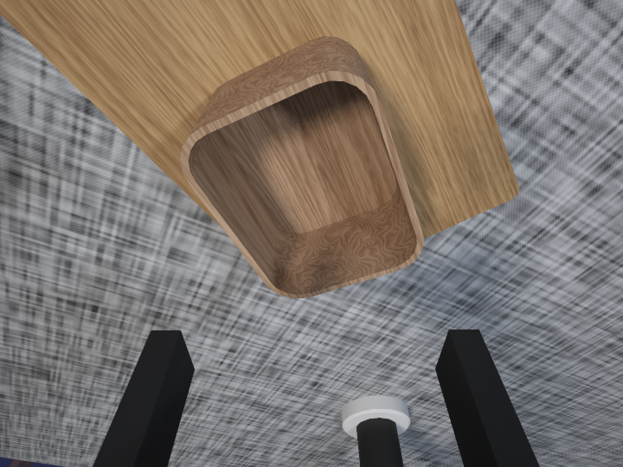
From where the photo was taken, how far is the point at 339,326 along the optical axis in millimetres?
378

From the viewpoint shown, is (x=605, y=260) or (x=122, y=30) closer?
(x=122, y=30)

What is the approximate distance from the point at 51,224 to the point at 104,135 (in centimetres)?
10.1

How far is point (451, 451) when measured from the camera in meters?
0.588

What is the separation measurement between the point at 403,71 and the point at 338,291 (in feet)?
0.653

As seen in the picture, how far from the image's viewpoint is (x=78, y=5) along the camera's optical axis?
0.197m

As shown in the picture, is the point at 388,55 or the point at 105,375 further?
the point at 105,375

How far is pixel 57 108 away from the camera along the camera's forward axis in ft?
0.762

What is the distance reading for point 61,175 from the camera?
26.3 cm

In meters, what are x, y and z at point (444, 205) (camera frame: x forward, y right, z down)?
(0.282, 0.103, -0.022)

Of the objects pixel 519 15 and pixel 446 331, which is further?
pixel 446 331

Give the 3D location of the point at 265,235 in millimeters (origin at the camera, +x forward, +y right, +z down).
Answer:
(254, -32, 2)

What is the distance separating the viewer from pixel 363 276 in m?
0.234

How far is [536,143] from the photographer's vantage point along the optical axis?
25.0 centimetres

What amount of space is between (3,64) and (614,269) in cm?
48.7

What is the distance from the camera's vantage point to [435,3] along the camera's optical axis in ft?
0.649

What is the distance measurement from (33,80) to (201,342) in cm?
27.7

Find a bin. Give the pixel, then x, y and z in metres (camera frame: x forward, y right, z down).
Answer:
(305, 172), at (0.259, -0.004, -0.043)
